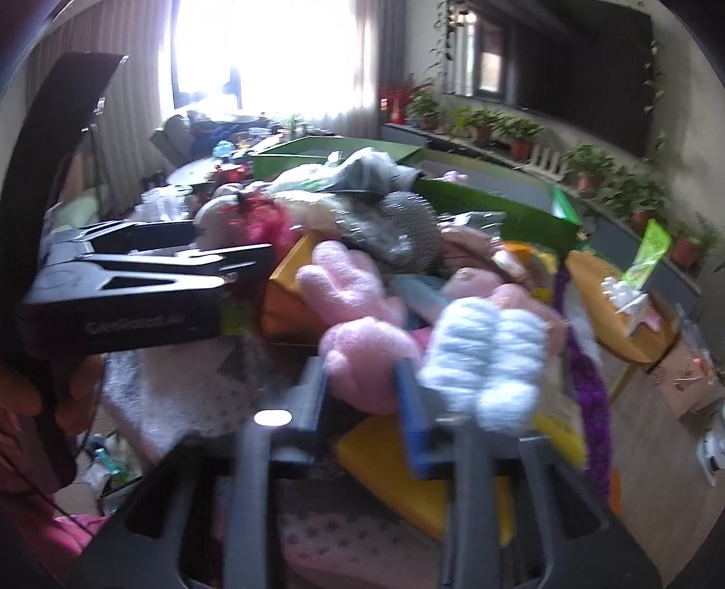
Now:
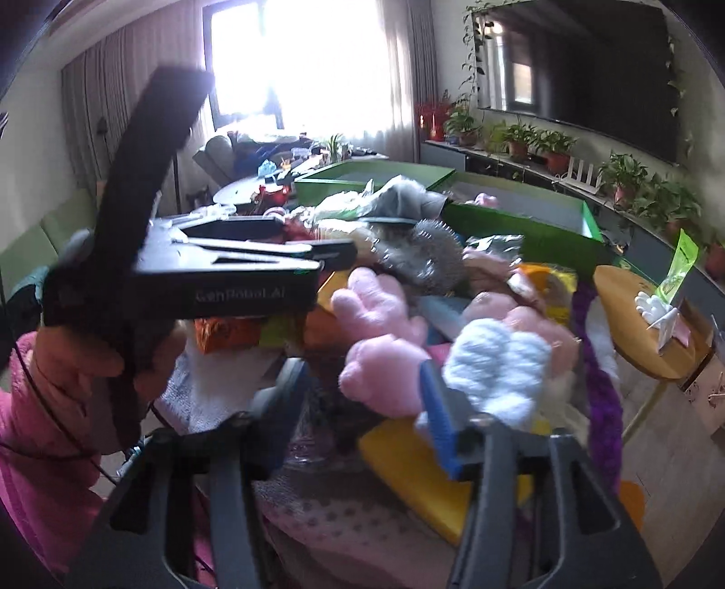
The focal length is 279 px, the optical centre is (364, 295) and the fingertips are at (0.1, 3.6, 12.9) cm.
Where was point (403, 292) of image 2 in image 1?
[376, 268]
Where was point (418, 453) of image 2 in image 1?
[398, 453]
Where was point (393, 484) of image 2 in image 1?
[377, 490]
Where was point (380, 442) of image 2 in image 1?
[359, 443]
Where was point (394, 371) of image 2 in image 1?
[380, 360]
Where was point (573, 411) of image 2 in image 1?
[564, 397]
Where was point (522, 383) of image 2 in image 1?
[520, 367]
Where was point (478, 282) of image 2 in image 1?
[454, 260]
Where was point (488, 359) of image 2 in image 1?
[478, 344]
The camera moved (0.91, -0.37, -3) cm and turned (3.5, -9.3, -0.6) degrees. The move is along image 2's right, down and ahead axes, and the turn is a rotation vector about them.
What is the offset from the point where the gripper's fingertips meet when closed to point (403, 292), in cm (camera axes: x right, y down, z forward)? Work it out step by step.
Match in image 1: (376, 268)
Lens distortion: small
With the camera's turn undone = (376, 268) rotated by (-3.5, 9.3, 0.6) degrees = (422, 285)
Shift in x = 422 - 403 = 19 px
Pixels from centre = 422 - 364 = 58 px
Depth = (focal length × move right - pixels from centre × move ahead) / shift = (279 × 0.91 - 58 × (-3)) / 19 = (253.89 - (-174)) / 19 = 427.89 / 19 = 22.5 cm
Right of the camera = (x - centre x) × depth / focal length = (403 - 364) × 22.5 / 279 = 3.1 cm
Down from the camera = (y - centre y) × depth / focal length = (292 - 295) × 22.5 / 279 = -0.2 cm
Offset = (right, down, depth) - fingertips = (3.1, -0.2, 22.5) - (0.1, 3.6, 12.9) = (3.0, -3.8, 9.6) cm
Would the fingertips close on that exact spot? no
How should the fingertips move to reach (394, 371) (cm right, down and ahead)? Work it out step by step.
Match in image 1: (380, 360)
Lens distortion: small
With the camera's turn undone = (380, 360) rotated by (-3.5, 9.3, 0.6) degrees = (426, 380)
Shift in x = 426 - 394 = 32 px
Pixels from centre = 426 - 364 = 62 px
Depth = (focal length × move right - pixels from centre × move ahead) / shift = (279 × 0.91 - 62 × (-3)) / 32 = (253.89 - (-186)) / 32 = 439.89 / 32 = 13.7 cm
Right of the camera = (x - centre x) × depth / focal length = (394 - 364) × 13.7 / 279 = 1.5 cm
Down from the camera = (y - centre y) × depth / focal length = (371 - 295) × 13.7 / 279 = 3.7 cm
Offset = (right, down, depth) - fingertips = (1.5, 3.7, 13.7) - (0.1, 3.6, 12.9) = (1.4, 0.1, 0.8) cm
Would the fingertips close on that exact spot? maybe
